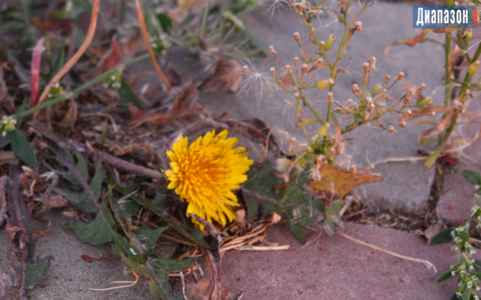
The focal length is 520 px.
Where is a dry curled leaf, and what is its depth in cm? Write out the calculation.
Pixel: (340, 180)
Edges: (310, 182), (382, 178)
Apparent size = √((382 - 310)² + (182 - 178)²) = 72 px
Actual size ≈ 2.9 cm
Distance from the camera = focal length · actual size / apparent size = 520 · 2.9 / 72 = 20.9 cm
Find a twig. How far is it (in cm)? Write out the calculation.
Pixel: (389, 252)
Edges: (337, 232), (436, 270)
Apparent size = √((436 - 337)² + (270 - 232)²) = 106 px
Actual size ≈ 4.3 cm
Distance from the camera = focal length · actual size / apparent size = 520 · 4.3 / 106 = 21.1 cm
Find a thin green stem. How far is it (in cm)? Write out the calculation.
Pixel: (83, 86)
Edges: (17, 117), (149, 55)
Apparent size = √((149 - 17)² + (117 - 55)²) = 146 px
Actual size ≈ 7.1 cm
Distance from the camera = focal length · actual size / apparent size = 520 · 7.1 / 146 = 25.3 cm
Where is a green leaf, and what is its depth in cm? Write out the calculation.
Pixel: (152, 277)
Edges: (121, 253), (183, 299)
Apparent size = √((183 - 121)² + (299 - 253)²) = 77 px
Actual size ≈ 2.9 cm
Distance from the camera = focal length · actual size / apparent size = 520 · 2.9 / 77 = 19.6 cm
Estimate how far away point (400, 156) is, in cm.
24.9
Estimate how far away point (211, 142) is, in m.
0.20
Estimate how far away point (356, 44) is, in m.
0.32
